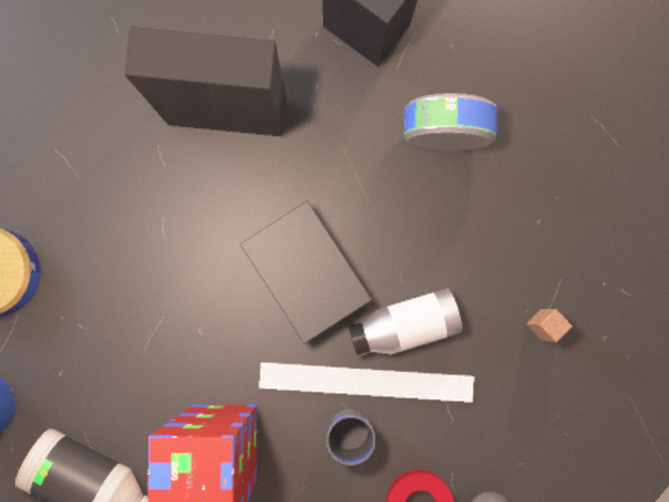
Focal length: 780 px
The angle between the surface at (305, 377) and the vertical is 90 degrees.
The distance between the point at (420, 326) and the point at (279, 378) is 14.7 cm.
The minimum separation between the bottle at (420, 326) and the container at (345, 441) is 5.1 cm.
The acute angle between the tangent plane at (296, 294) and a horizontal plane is 0 degrees.
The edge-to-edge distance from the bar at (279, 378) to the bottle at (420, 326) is 1.8 cm.
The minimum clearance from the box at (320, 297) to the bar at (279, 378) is 2.2 cm.
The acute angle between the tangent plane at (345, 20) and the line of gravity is 0 degrees.
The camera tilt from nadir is 4 degrees.
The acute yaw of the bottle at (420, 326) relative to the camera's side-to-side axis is 17 degrees.
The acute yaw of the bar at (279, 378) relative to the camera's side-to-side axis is 4 degrees.
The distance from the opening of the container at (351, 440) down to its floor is 5.8 cm.
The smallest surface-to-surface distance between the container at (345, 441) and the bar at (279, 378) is 1.5 cm.
